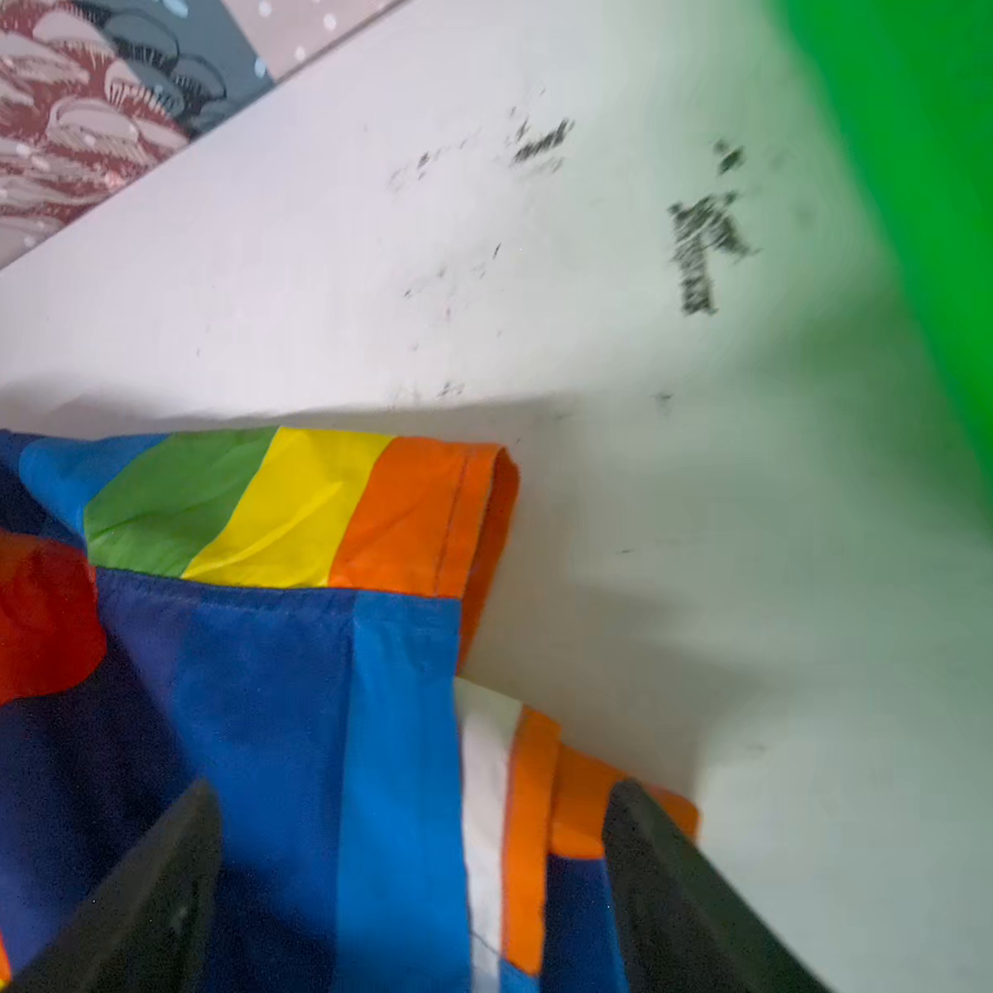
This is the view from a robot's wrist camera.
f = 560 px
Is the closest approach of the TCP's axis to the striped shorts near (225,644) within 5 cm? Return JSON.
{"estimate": false}
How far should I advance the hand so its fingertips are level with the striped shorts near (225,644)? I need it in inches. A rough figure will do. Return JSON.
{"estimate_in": 4}
